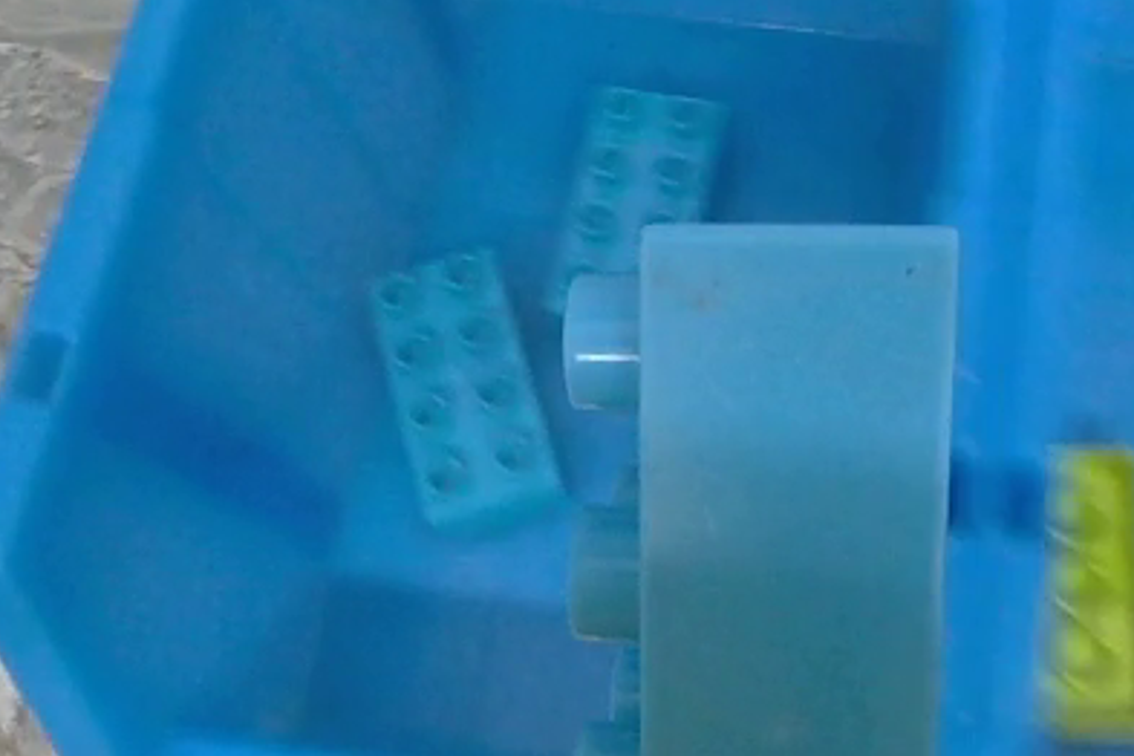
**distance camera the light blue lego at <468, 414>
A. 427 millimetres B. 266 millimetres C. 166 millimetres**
B

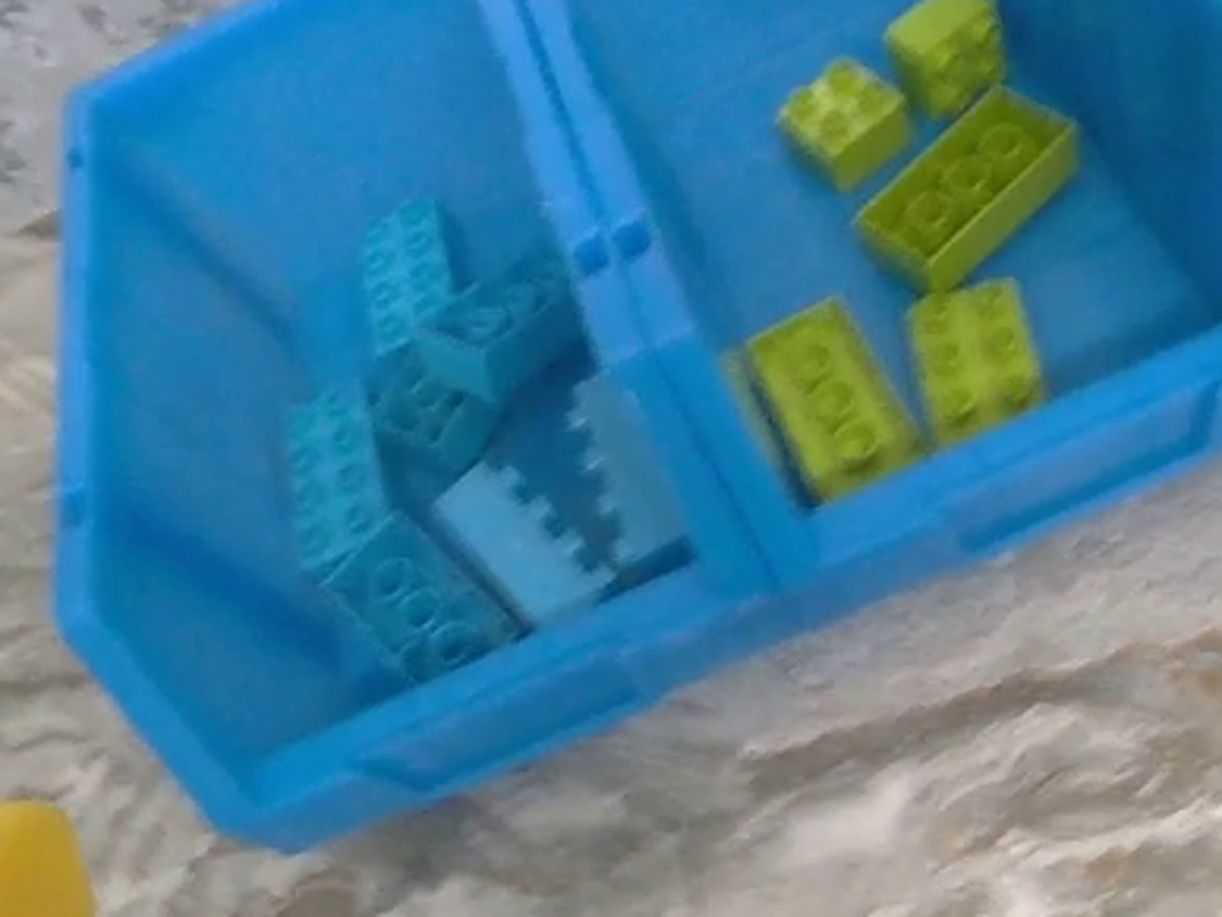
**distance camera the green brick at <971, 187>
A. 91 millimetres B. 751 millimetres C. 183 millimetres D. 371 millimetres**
D

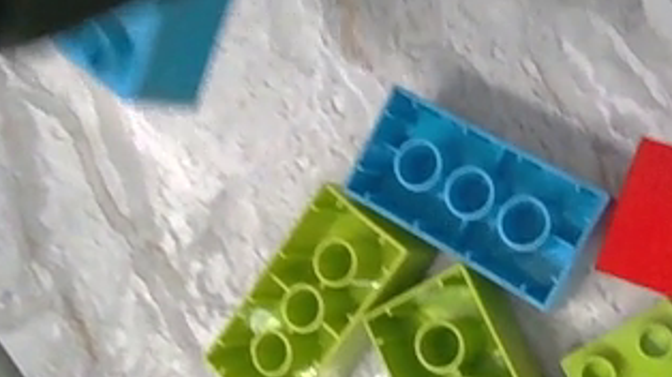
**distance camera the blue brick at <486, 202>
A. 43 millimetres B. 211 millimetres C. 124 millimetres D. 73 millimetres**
B

